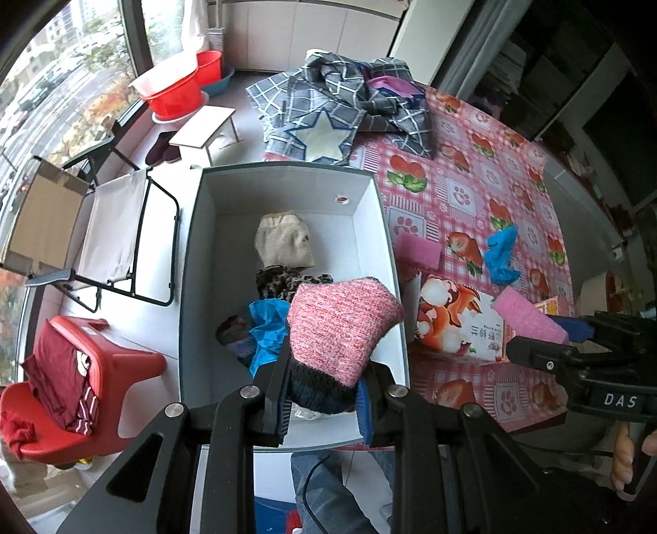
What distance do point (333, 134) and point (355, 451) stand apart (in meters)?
0.920

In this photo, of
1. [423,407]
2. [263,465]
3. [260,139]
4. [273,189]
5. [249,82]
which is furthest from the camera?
[249,82]

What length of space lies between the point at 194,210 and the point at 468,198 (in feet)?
1.572

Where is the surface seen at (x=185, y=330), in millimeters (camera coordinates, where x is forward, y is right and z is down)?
(193, -119, 43)

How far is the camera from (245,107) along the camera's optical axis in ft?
3.698

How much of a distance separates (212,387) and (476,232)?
1.616 ft

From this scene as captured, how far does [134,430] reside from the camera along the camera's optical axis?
0.616m

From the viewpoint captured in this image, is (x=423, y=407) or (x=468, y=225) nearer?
(x=423, y=407)

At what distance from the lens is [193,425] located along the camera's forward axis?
0.064 m

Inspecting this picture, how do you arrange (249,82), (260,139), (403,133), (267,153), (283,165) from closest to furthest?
(283,165), (267,153), (403,133), (260,139), (249,82)

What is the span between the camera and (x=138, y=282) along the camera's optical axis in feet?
2.558

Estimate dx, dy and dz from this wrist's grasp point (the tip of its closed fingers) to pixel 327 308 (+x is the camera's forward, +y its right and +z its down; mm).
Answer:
(-34, 2, -24)

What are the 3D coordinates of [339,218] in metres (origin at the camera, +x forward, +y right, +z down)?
(0.356, 0.024, -0.089)

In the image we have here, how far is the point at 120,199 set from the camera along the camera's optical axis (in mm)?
616

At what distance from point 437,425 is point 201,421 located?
0.076 metres

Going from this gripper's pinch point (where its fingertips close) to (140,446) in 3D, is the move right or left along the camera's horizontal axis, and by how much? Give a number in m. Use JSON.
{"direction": "left", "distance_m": 0.051}

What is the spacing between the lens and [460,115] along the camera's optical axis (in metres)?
0.530

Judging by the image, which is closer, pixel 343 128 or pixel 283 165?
pixel 283 165

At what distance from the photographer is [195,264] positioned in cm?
23.0

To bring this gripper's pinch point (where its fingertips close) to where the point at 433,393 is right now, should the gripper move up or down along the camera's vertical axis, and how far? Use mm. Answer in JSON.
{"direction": "down", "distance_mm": 123}

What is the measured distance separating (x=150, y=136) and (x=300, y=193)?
53.05 inches

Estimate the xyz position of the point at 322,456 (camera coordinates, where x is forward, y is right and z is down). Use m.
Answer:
(0.561, -0.001, 0.473)

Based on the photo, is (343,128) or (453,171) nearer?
(343,128)

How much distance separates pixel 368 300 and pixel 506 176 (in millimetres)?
688

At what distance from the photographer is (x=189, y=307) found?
8.24 inches

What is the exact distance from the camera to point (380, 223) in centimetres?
26.8

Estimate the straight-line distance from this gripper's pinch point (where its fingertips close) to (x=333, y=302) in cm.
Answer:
4.4
